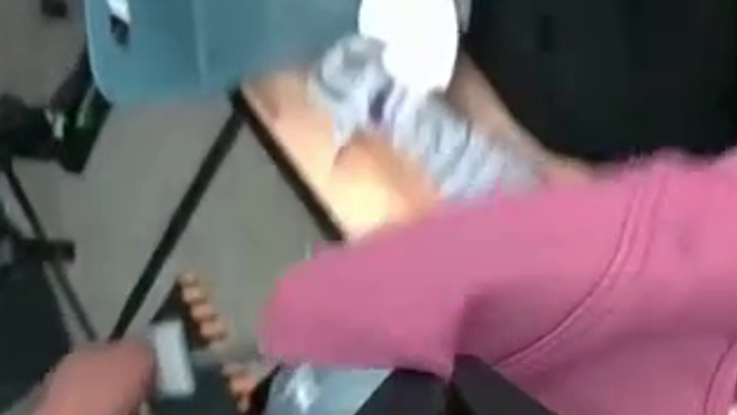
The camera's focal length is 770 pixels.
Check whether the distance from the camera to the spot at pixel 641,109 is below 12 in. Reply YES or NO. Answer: NO
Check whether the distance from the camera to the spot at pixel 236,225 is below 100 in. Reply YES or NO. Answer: YES
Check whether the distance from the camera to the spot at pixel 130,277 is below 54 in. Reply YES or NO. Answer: NO
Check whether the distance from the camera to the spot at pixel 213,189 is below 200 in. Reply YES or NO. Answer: YES
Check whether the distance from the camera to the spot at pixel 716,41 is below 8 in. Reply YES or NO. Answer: NO
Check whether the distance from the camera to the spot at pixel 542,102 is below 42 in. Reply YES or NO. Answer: YES
